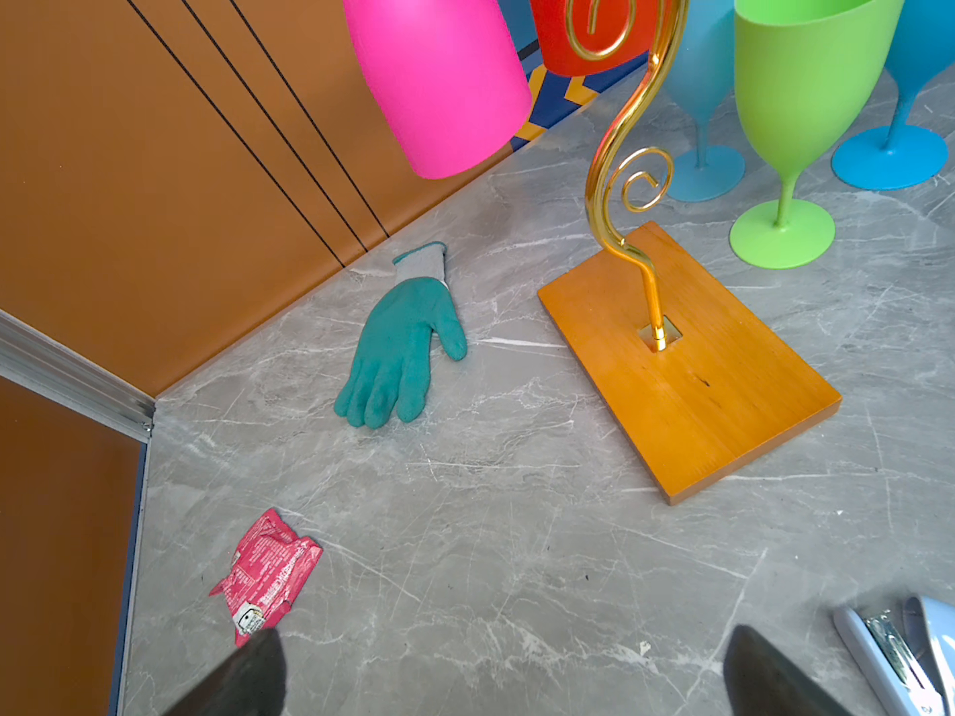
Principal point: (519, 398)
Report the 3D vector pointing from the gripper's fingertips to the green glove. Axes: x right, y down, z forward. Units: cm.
[-10.9, -6.5, 33.4]

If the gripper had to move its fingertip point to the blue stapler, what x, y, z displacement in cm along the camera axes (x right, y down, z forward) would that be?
[19.2, 6.7, 11.3]

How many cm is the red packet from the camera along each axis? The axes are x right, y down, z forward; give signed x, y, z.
[-19.3, 13.1, 37.7]

